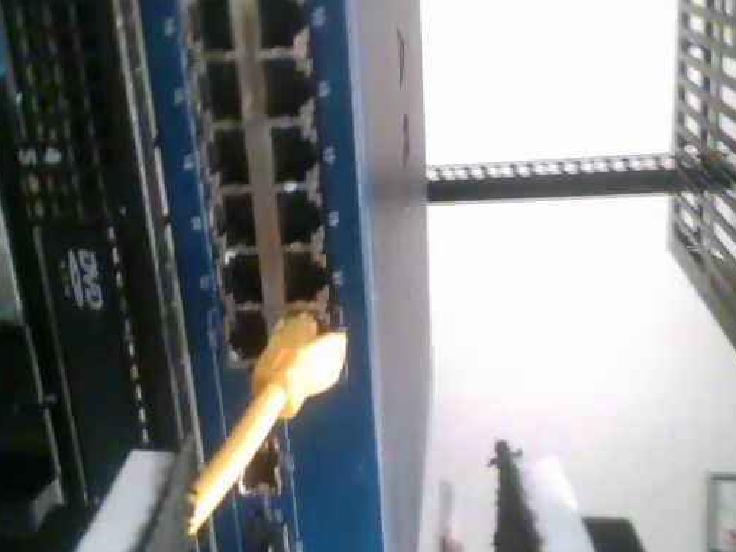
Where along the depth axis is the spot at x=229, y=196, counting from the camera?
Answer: ~198 millimetres.
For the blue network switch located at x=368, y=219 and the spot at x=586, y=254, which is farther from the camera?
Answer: The spot at x=586, y=254.
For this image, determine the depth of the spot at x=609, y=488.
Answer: ~4600 millimetres.
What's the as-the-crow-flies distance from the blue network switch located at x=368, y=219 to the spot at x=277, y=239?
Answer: ~21 millimetres.
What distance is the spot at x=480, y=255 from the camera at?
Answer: ~2593 millimetres.
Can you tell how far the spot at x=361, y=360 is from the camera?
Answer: ~209 millimetres.
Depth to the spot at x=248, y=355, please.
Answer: ~212 millimetres.
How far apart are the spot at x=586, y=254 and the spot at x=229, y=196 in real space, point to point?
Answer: ~3099 millimetres.
